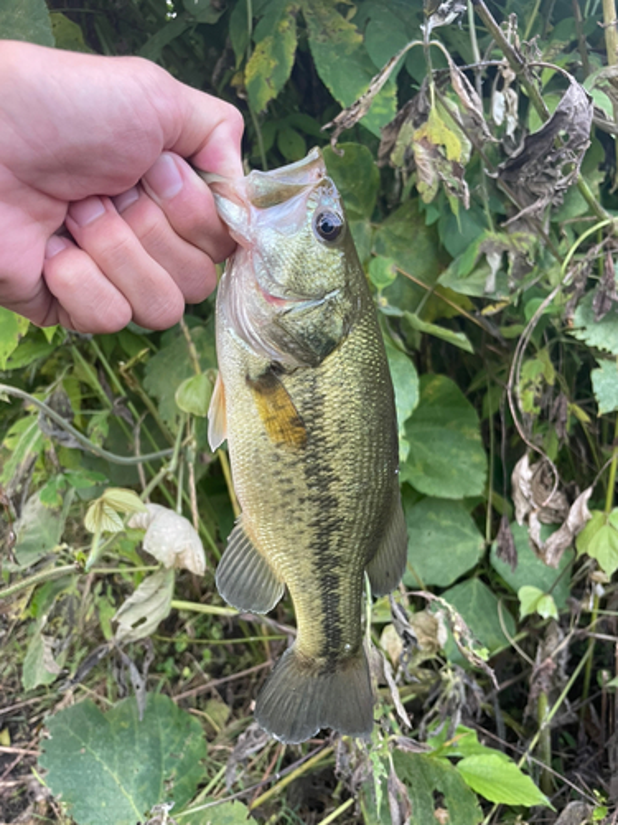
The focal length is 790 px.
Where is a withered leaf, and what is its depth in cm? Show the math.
Position in the image: (551, 155)
Edges: (513, 220), (587, 93)
Span in pixels = √((587 - 513)² + (220 - 93)²) = 147 px
Real span ≈ 7.5 cm
Depth = focal length · real span / span in pixels = 790 · 7.5 / 147 = 40.3 cm
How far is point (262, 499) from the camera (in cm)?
37.5
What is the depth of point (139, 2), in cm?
54.3
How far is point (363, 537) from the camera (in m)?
0.383
